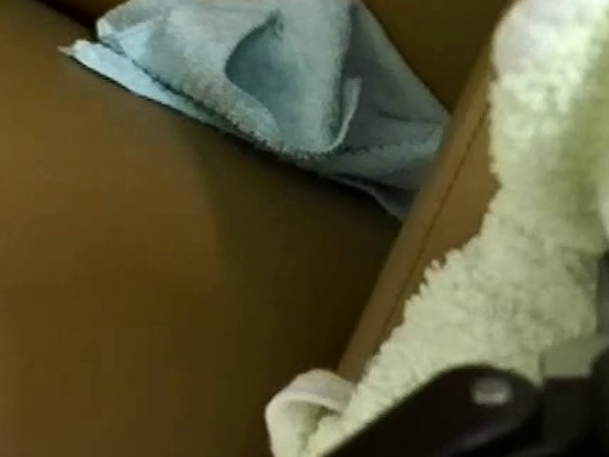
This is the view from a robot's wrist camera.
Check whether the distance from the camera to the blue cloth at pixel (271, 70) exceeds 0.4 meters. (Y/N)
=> Y
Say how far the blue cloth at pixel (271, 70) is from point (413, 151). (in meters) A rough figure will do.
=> My estimate is 0.08 meters.
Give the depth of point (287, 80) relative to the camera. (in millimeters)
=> That's 538 millimeters.
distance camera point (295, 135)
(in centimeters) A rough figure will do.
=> Depth: 53 centimeters.
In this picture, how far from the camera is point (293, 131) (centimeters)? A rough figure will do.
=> Around 53 centimeters.
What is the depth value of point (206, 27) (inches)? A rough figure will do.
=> I'd say 22 inches.
